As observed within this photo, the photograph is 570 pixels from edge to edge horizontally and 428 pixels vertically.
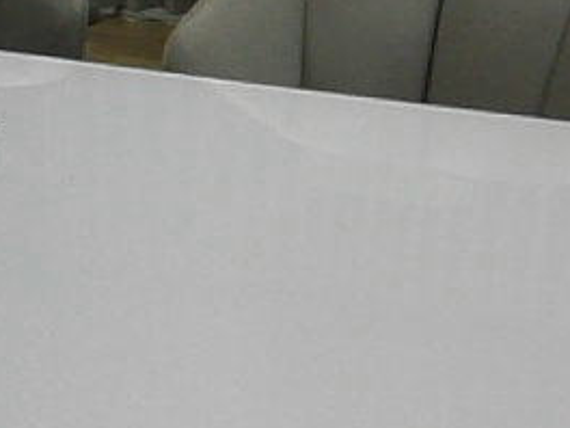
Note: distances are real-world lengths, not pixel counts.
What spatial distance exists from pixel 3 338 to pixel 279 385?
0.131m

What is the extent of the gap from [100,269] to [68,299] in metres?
0.037

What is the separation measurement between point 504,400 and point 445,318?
79 mm

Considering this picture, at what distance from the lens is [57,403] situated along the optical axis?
457 mm

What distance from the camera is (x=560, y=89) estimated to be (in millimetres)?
979

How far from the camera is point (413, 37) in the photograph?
1057 millimetres

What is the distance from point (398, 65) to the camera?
105.9 cm

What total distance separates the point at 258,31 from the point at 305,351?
0.573m

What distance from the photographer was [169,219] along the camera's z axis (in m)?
0.642

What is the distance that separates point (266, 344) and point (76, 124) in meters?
0.331

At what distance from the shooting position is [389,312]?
21.75 inches

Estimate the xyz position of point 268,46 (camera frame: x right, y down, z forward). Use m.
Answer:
(-0.015, -0.162, 1.037)

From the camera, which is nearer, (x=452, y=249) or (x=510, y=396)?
(x=510, y=396)

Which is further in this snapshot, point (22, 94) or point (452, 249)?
point (22, 94)

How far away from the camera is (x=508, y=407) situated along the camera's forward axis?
477mm

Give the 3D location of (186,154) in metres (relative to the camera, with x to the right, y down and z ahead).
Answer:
(-0.068, -0.041, 0.746)

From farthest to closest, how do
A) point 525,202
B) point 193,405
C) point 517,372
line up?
point 525,202 → point 517,372 → point 193,405

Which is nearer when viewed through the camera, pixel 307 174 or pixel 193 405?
pixel 193 405

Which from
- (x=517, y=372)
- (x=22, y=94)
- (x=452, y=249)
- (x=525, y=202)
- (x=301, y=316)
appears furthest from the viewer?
(x=22, y=94)

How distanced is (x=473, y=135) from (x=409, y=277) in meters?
0.276

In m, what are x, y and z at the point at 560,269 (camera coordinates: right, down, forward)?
(0.163, 0.033, 0.620)

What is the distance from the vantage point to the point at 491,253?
0.632m

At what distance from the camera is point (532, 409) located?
0.476 meters
